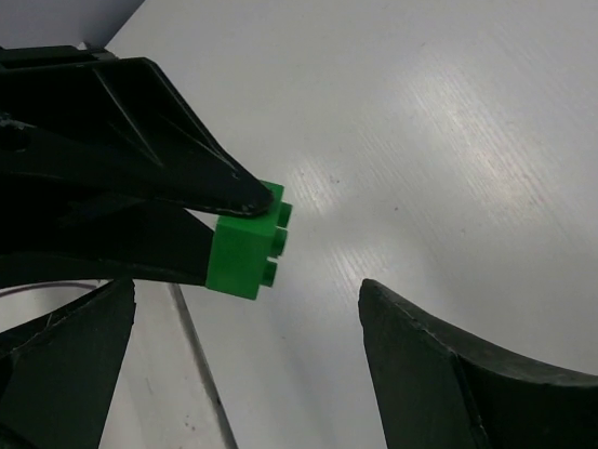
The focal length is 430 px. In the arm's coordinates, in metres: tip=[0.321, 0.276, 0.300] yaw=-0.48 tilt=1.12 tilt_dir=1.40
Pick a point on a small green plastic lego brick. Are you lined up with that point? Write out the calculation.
Small green plastic lego brick: at (244, 242)
Where the gripper would land if it went straight down: (245, 287)
Offset right in the image ~ 0.006 m
Offset up in the image ~ 0.014 m
Image right, in the arm's axes = (cos(yaw), sin(yaw)) = (cos(-0.48), sin(-0.48)) = (0.887, -0.462)
Image up, in the arm's axes = (-sin(yaw), cos(yaw)) = (0.462, 0.887)
Move = offset right * image right + offset up * image up = 0.006 * (0.887, -0.462) + 0.014 * (0.462, 0.887) = (0.012, 0.010) m
Goal = tip + move = (0.321, 0.276) + (0.012, 0.010) = (0.333, 0.286) m
Length of the move = sqrt(0.012**2 + 0.010**2) = 0.016 m
Lined up (within 0.02 m)? 0.016 < 0.02, so yes
